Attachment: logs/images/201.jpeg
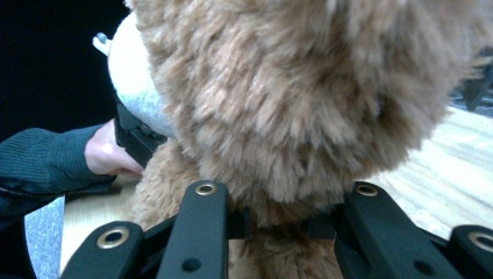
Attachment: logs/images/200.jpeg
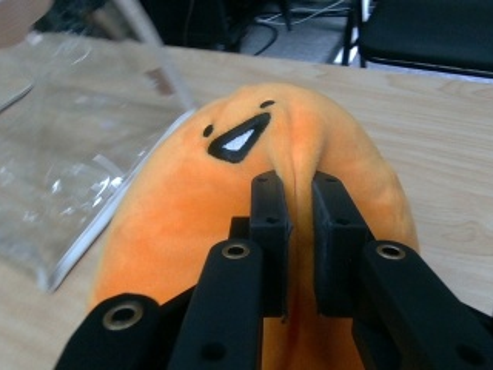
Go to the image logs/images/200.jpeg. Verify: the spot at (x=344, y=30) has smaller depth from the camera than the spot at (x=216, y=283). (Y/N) N
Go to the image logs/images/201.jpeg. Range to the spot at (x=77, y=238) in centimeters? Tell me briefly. Estimated at 27.9 centimetres.
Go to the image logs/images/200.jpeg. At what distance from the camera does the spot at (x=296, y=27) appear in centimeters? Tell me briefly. Depth: 174.2 centimetres.
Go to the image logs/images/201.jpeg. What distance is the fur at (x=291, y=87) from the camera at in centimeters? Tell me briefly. The camera is 5.8 centimetres from the fur at (x=291, y=87).
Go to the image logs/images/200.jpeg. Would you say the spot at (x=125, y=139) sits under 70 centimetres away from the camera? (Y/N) Y
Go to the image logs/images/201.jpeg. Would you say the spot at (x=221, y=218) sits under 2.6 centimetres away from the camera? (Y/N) N
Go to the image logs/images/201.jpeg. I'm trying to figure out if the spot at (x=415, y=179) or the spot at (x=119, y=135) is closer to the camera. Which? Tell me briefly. That's the spot at (x=119, y=135).
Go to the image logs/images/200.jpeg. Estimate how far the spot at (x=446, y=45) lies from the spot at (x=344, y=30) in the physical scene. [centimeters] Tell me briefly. It's about 110.8 centimetres.
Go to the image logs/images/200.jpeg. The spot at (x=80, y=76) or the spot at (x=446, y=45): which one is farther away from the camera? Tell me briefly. The spot at (x=446, y=45).
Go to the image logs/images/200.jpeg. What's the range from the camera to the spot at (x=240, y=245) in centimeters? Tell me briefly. It's 7.4 centimetres away.
